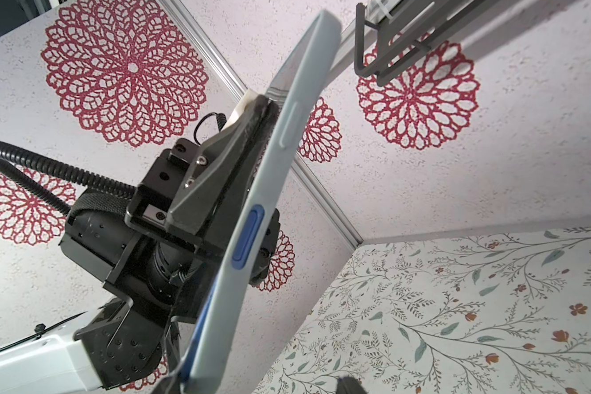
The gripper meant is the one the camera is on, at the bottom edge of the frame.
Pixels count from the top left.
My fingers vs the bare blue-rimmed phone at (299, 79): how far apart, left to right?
1.6 cm to the right
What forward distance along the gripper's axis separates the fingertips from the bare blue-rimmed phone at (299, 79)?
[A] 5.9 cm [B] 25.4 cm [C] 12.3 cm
A
